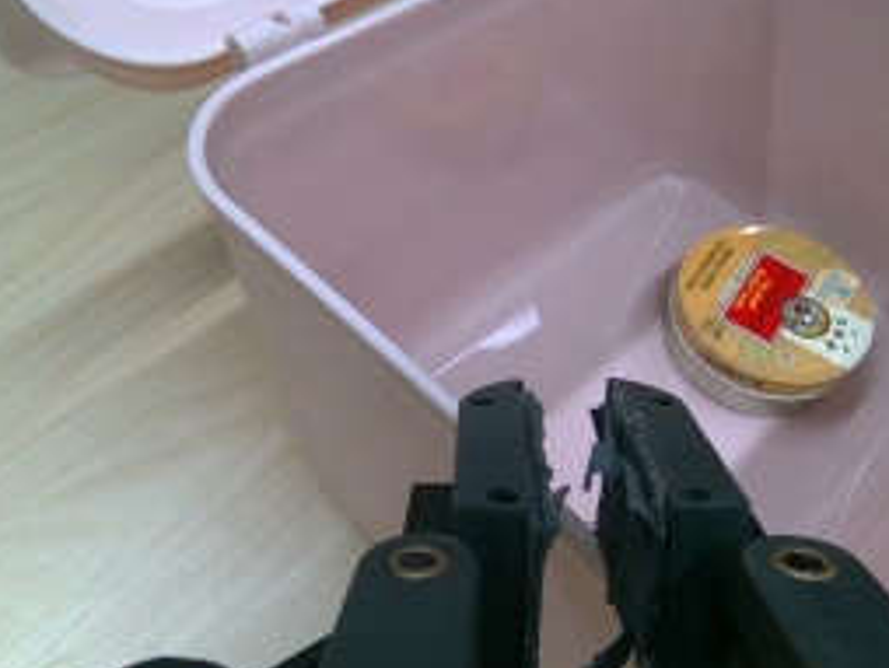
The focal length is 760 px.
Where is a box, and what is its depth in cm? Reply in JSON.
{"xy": [470, 166], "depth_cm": 22.5}
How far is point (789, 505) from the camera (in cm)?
25.2
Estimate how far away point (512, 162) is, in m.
0.241
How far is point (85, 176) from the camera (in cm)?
30.2
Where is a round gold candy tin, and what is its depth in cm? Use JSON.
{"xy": [771, 302], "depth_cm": 26.5}
